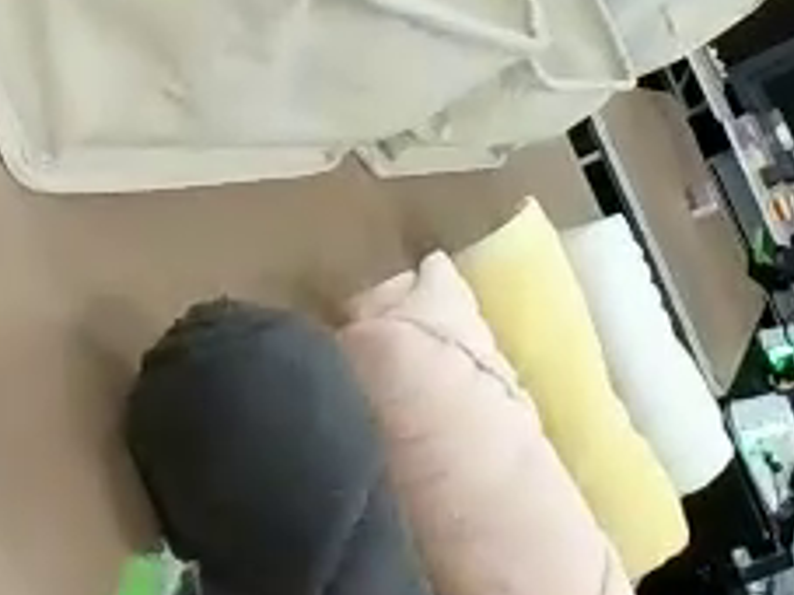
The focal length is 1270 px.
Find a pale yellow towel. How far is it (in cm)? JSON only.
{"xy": [519, 274], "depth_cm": 69.3}
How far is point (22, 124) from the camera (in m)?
0.400
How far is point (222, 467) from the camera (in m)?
0.371
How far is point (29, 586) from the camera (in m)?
0.323
